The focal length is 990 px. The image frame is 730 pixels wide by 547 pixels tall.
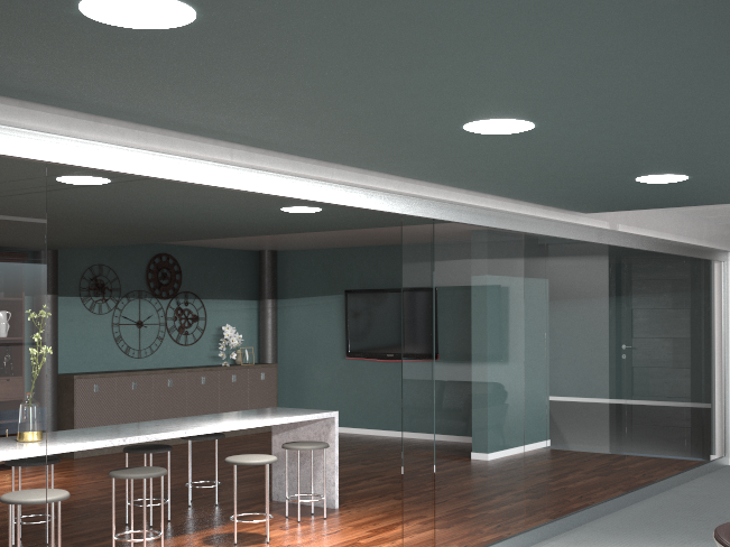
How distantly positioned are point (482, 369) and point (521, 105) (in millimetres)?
2587

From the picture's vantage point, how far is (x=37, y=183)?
10.8 feet

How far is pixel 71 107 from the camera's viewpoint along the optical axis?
10.5 feet

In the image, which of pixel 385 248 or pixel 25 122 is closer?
pixel 25 122

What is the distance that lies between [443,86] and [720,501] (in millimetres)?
5419

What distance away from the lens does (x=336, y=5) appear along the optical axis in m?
2.15

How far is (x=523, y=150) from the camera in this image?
13.0ft

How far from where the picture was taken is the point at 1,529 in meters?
3.13

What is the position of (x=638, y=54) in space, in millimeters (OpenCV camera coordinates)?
(695, -556, 2519)

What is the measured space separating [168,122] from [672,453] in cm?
576

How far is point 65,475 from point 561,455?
4.65 m

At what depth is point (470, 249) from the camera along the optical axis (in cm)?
542

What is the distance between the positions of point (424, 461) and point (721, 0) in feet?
10.9

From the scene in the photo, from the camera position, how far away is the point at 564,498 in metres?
6.27

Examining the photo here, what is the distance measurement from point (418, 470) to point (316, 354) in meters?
7.25

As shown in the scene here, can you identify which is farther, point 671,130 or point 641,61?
point 671,130

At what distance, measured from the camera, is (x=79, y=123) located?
3.30 meters

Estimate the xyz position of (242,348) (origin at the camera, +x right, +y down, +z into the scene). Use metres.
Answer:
(-1.46, 0.89, 11.93)

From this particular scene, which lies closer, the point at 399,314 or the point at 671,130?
the point at 671,130

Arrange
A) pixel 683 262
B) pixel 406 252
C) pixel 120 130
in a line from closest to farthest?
pixel 120 130 < pixel 406 252 < pixel 683 262

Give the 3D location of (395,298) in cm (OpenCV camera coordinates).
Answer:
(35, 29, 1137)

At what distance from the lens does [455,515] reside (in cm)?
522

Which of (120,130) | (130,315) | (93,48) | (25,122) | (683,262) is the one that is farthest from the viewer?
(130,315)
